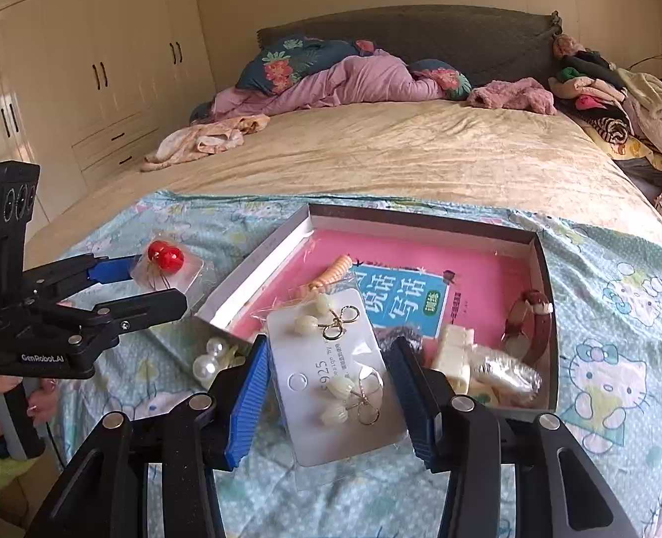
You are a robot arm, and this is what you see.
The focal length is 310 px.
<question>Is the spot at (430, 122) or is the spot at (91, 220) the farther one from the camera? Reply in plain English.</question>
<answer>The farther one is the spot at (430, 122).</answer>
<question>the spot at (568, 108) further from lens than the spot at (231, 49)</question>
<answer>No</answer>
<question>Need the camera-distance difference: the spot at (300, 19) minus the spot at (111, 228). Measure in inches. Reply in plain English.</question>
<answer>Around 47.5 inches deeper.</answer>
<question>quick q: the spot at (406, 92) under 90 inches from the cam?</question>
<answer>Yes</answer>
